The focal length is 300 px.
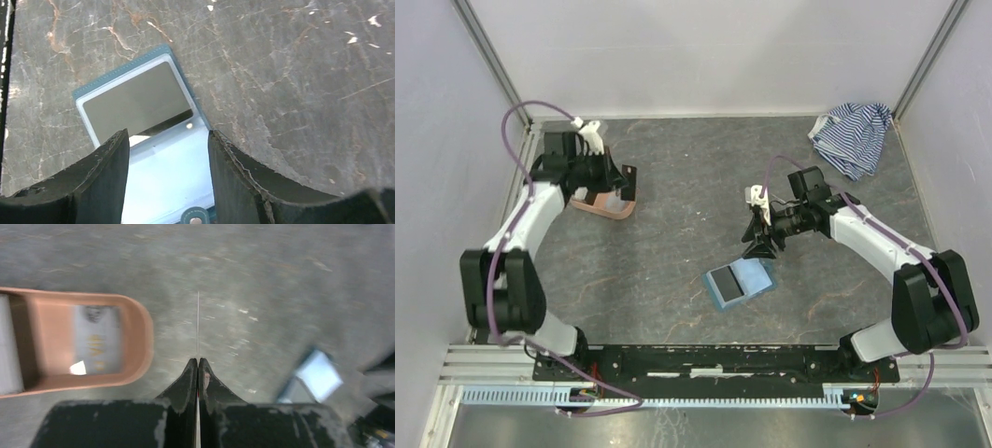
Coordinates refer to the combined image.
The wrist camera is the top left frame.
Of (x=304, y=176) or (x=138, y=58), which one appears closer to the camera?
(x=304, y=176)

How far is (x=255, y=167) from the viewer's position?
9.8 cm

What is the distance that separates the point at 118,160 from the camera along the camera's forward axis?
11.2cm

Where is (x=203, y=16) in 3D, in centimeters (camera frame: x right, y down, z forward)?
(0.5, -9.2, 28.0)

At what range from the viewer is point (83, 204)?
0.068 metres

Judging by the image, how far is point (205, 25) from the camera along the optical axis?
278 millimetres

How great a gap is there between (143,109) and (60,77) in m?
0.099

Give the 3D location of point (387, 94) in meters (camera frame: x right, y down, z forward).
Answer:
(0.156, -0.015, 0.258)

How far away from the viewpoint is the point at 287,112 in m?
0.261

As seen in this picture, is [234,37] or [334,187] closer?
[334,187]

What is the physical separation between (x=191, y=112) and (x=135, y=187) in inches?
3.09

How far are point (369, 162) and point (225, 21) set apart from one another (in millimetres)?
170

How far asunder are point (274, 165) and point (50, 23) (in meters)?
0.259

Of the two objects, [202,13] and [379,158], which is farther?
[202,13]

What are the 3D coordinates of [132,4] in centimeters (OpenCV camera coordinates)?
(-6.6, -10.8, 28.8)

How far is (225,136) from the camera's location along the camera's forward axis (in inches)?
10.31

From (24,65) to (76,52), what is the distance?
5.8cm

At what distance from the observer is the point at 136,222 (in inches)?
9.19

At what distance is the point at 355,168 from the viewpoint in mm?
250

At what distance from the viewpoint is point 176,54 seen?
0.905ft

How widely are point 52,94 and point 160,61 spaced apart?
0.383ft
